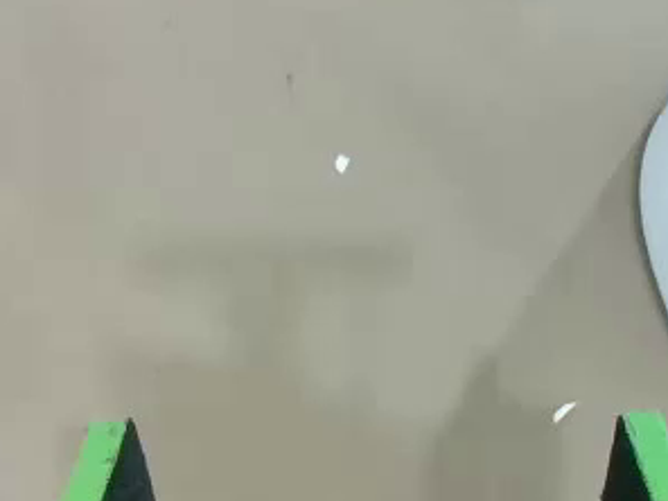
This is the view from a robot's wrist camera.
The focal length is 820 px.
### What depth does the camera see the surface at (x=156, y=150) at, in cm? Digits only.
24.6

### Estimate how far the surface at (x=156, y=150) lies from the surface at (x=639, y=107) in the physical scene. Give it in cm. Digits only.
16.0

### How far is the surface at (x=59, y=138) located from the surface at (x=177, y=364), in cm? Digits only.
7.8

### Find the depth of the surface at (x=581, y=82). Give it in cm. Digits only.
26.1

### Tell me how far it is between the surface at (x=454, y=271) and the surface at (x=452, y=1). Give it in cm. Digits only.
8.9

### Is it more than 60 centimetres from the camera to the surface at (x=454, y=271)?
No

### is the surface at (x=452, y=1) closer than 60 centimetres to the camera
Yes

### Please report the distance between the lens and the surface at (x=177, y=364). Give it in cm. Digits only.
24.2

